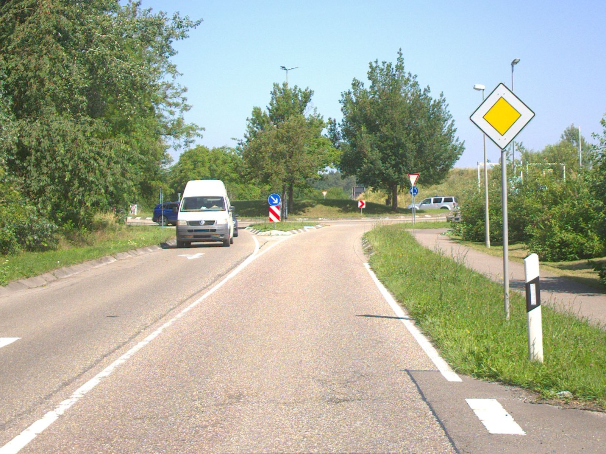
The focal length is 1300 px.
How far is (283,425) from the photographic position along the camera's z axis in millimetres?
8768

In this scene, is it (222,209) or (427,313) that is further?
(222,209)

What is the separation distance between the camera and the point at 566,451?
7978 millimetres

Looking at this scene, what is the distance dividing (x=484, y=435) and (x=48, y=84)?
31637 millimetres

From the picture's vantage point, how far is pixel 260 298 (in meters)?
19.8

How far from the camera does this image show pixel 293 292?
21142mm

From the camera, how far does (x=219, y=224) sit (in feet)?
150

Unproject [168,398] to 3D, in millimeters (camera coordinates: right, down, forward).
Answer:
(-1028, 1303, 9930)

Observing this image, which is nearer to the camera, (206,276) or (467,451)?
(467,451)

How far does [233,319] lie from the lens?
16.4 m

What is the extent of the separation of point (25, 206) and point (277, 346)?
18.7 m

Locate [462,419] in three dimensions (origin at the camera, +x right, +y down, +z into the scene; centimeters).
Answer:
(111, 134, 905)

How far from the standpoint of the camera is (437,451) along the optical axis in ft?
26.1

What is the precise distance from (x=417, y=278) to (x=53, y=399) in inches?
494

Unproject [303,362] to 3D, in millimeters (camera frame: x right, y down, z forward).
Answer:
(10, 1249, 12001)

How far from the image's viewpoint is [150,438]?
8.35 m

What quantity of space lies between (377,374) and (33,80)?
28892 millimetres

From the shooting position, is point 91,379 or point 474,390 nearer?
point 474,390

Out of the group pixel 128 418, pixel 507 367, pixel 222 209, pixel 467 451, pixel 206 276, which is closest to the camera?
pixel 467 451

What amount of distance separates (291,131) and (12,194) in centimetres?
4220

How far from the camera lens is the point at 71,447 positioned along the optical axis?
26.3ft

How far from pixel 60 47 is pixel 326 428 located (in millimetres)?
32417

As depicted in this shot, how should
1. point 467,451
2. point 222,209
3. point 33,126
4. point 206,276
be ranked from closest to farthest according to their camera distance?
point 467,451, point 206,276, point 33,126, point 222,209
